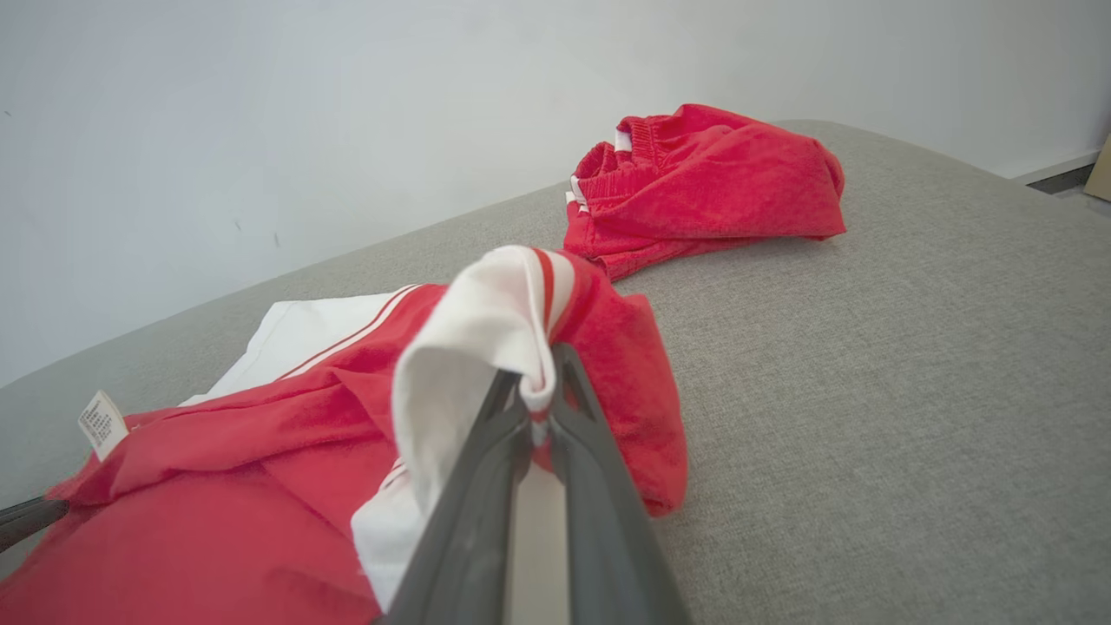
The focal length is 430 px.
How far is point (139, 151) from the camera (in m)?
0.465
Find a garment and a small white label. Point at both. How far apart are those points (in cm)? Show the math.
Garment: at (707, 180), depth ≈ 21.2 cm
Small white label: at (101, 424), depth ≈ 21.3 cm
Offset across the image ≈ 33.7 cm
Depth offset = 21.3 − 21.2 = 0.1 cm
Total distance = √(offset across the image² + depth offset²) = √(33.7² + 0.1²) = 33.7 cm
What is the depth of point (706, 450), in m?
0.152
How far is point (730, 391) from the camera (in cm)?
16.7
